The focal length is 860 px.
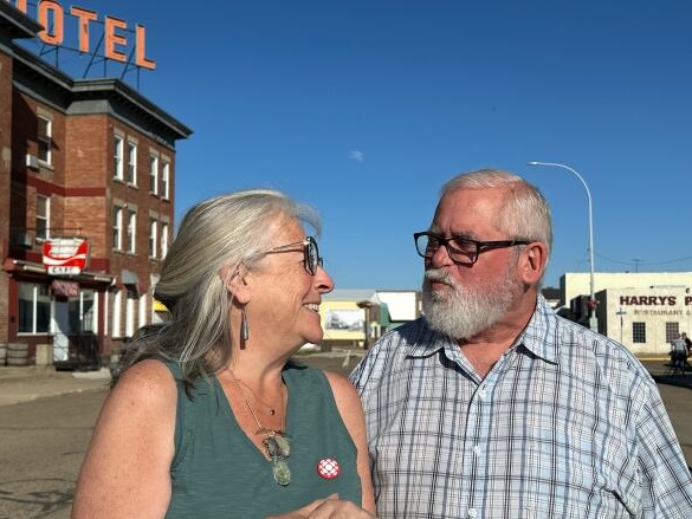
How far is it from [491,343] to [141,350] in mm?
1316

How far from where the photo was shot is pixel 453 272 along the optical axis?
306 cm

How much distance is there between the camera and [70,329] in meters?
33.1

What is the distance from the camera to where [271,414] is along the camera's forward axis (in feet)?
7.74

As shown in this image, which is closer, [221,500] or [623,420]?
[221,500]

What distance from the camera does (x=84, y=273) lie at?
32.7m

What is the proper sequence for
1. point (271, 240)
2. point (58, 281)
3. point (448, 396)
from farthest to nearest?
1. point (58, 281)
2. point (448, 396)
3. point (271, 240)

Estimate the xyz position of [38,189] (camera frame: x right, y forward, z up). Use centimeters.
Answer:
(-1150, 3182, 261)

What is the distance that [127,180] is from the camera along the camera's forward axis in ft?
121

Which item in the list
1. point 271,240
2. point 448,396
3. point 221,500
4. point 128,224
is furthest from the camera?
point 128,224

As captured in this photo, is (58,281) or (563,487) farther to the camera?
(58,281)

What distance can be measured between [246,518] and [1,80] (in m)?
28.0

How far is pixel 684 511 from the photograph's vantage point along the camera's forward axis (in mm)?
2753

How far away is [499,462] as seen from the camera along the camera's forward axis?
9.00 feet

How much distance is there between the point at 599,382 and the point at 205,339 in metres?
1.32

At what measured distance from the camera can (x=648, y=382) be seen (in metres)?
2.90

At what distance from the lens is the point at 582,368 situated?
288cm

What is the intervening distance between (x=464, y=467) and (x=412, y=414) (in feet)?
0.80

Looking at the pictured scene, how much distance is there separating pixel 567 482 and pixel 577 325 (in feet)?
1.94

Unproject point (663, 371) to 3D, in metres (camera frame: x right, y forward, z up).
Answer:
(12.57, 34.93, -4.46)

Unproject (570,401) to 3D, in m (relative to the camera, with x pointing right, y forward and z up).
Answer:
(0.72, 2.82, -0.46)

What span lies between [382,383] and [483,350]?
37cm

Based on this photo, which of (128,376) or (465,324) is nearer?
(128,376)
